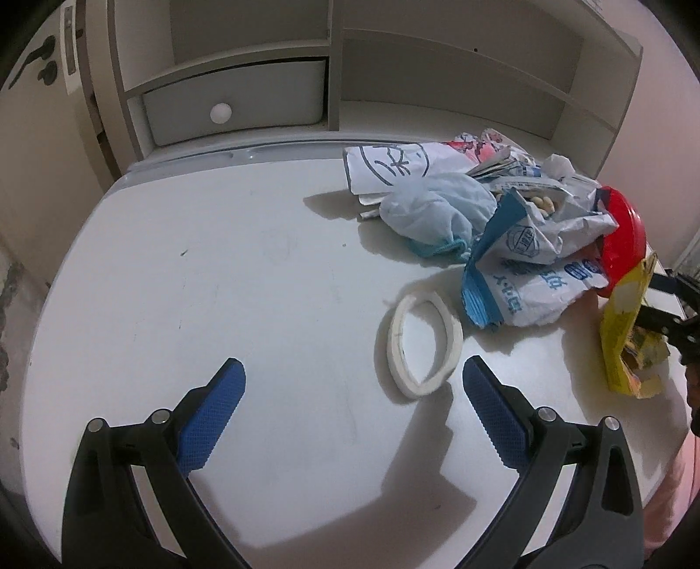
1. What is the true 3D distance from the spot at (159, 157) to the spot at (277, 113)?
Close to 155 mm.
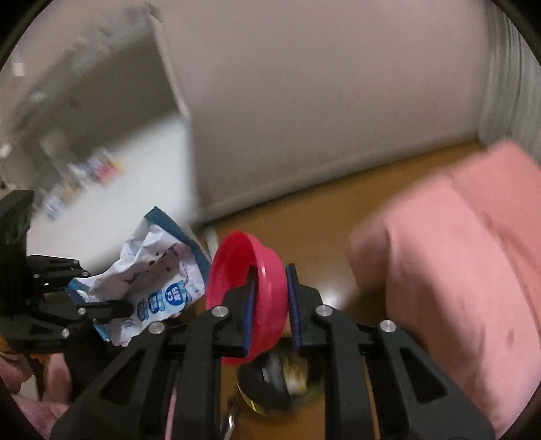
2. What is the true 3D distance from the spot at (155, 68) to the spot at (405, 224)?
Close to 831 mm.
